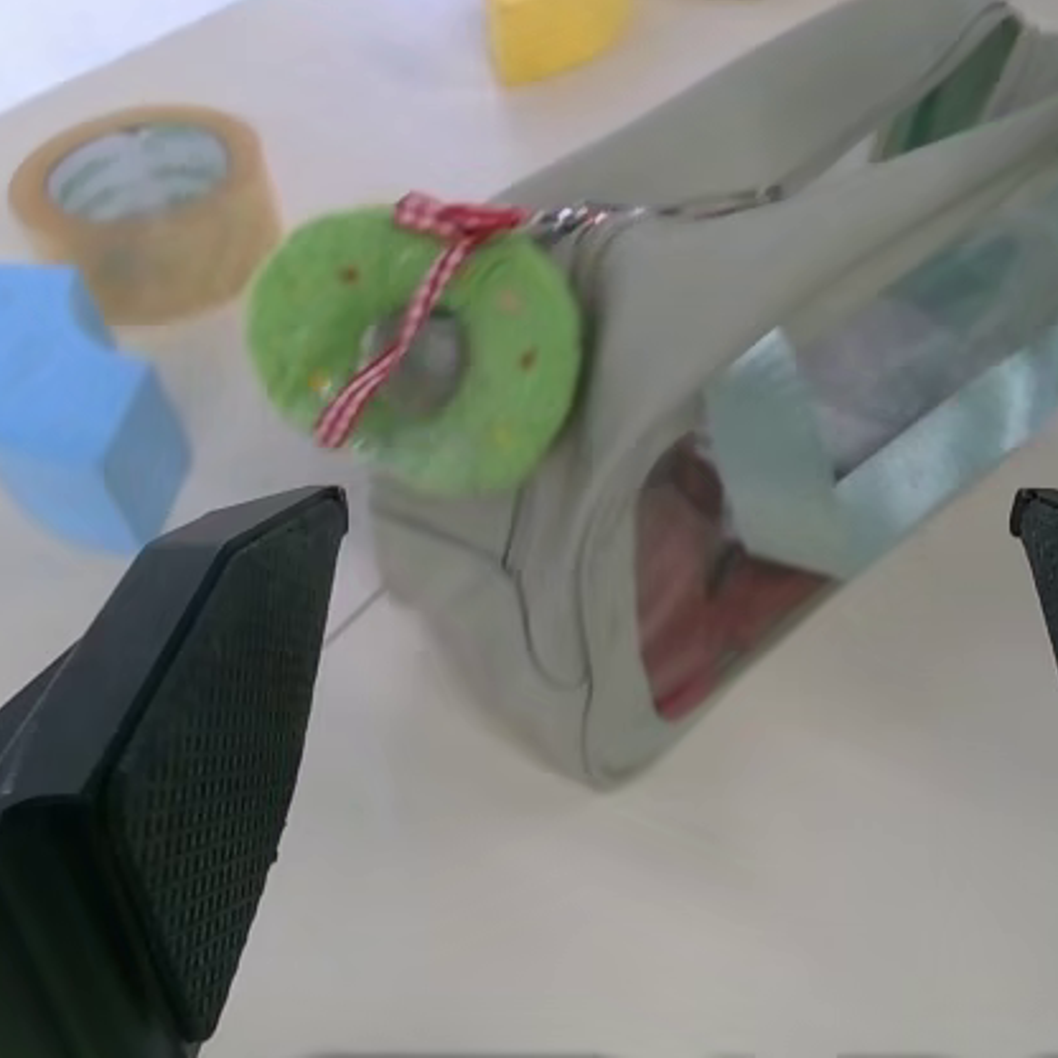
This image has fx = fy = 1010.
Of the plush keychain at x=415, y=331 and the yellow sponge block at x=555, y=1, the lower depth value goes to the plush keychain.
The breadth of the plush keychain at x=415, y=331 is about 7.0 cm.
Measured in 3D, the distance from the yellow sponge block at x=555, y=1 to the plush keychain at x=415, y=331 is 39.2 cm.
